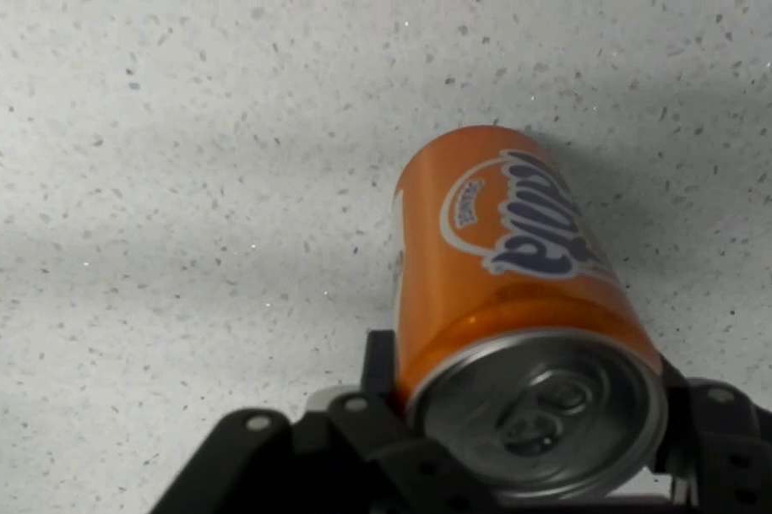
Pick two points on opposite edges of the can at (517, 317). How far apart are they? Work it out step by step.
Real span ≈ 5.7 cm
Edge pixels: (396, 384), (611, 267)
Apparent span = √((611 − 396)² + (384 − 267)²) = 245 px
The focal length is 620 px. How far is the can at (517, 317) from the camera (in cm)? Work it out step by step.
Distance from the camera = focal length × real span / apparent span = 620 × 5.7 / 245 = 14.4 cm
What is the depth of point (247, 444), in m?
0.110
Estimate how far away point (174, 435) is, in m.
0.263
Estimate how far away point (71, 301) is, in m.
0.232
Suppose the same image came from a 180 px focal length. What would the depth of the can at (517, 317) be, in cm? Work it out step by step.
Distance from the camera = focal length × real span / apparent span = 180 × 5.7 / 245 = 4.2 cm
